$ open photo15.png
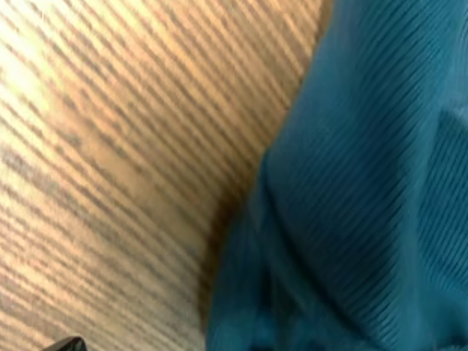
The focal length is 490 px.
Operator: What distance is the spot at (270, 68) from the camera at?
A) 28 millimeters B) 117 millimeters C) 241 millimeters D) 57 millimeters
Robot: B)
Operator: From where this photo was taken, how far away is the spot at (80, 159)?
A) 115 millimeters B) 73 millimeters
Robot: A)
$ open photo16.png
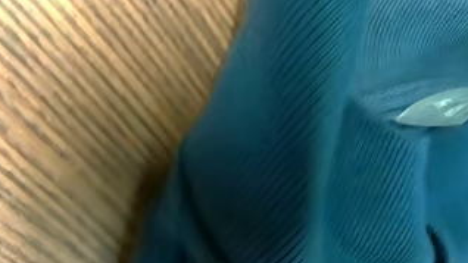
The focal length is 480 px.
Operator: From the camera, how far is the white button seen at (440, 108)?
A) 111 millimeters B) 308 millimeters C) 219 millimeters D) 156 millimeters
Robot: D)
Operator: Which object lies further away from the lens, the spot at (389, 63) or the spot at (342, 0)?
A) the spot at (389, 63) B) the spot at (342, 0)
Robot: A)
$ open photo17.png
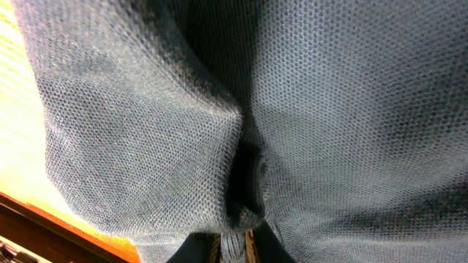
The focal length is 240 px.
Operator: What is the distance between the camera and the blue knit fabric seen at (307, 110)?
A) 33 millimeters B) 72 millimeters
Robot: B)
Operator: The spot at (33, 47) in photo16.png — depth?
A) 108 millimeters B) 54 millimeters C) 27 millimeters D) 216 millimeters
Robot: A)
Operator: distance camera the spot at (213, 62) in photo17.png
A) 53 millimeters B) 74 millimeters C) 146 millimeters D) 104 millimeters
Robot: B)
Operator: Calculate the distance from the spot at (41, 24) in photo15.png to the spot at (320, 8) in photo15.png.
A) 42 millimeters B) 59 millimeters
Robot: B)
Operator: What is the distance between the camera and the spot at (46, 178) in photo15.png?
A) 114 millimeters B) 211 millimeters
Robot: A)
